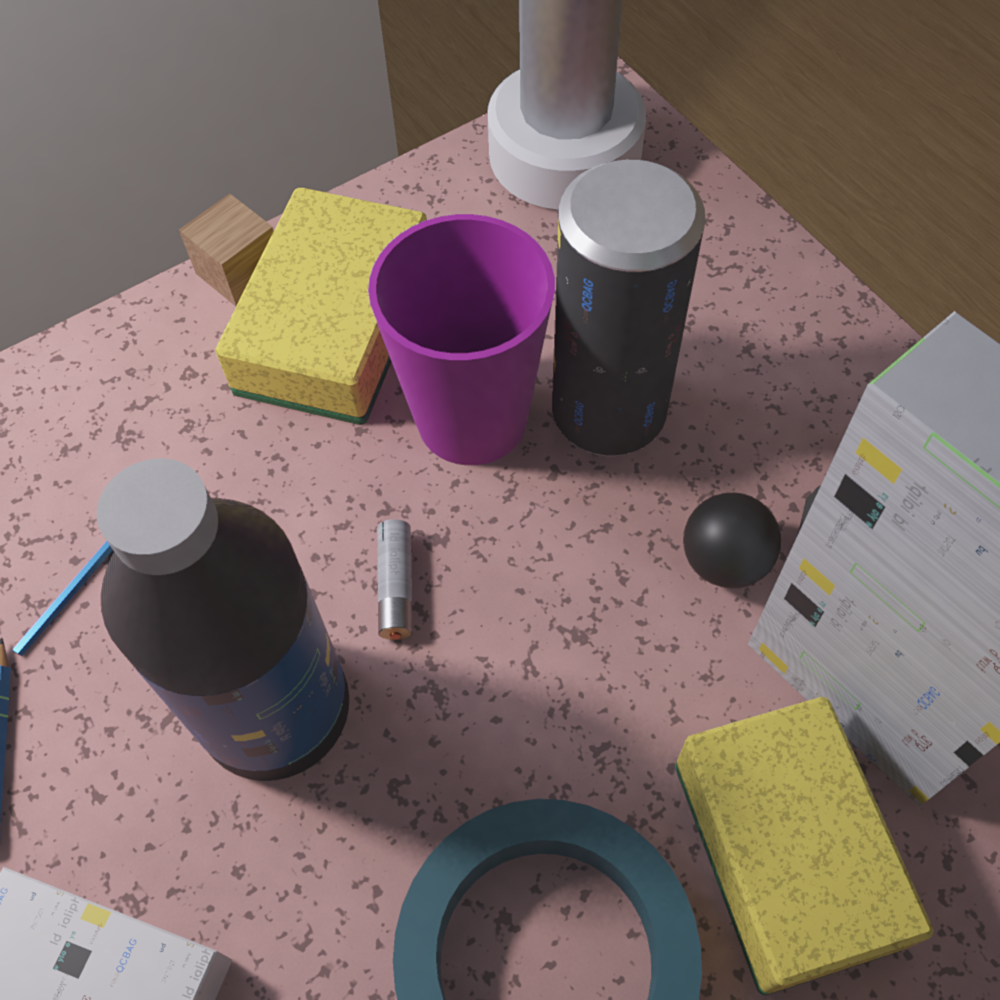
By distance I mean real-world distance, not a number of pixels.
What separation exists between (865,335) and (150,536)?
0.369m

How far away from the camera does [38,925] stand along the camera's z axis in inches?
15.38

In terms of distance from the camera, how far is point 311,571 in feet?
1.583

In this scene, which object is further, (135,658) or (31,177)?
(31,177)

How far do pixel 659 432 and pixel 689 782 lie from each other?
0.162m

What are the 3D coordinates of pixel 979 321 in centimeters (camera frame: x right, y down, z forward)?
(67.0, -24.9, 156.5)

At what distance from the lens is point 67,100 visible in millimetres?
825

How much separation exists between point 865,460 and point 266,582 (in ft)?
0.589

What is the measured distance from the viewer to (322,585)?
1.572 ft

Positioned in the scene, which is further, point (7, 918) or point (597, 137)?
point (597, 137)

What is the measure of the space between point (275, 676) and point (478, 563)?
0.141m

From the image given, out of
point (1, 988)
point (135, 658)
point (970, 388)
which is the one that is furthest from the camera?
point (1, 988)

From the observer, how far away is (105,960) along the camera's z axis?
1.262 ft

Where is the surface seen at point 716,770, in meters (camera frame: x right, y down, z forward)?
(0.078, 0.097, 0.401)

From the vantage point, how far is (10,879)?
15.68 inches

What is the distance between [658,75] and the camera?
1819 mm

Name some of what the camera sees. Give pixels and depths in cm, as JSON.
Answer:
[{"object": "bottle", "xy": [220, 621], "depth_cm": 32.9}]

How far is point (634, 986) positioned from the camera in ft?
1.312
